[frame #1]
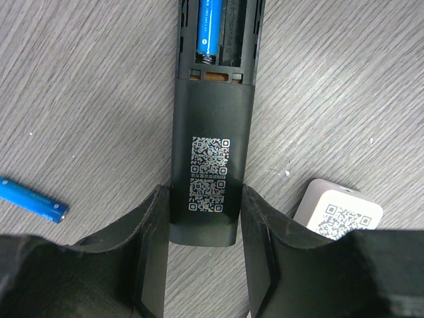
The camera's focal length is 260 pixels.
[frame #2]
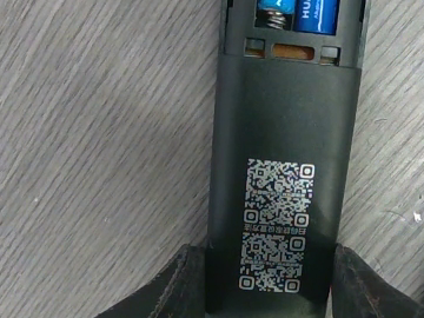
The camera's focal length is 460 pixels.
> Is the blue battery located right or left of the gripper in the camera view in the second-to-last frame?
left
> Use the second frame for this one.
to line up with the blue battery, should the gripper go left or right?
right
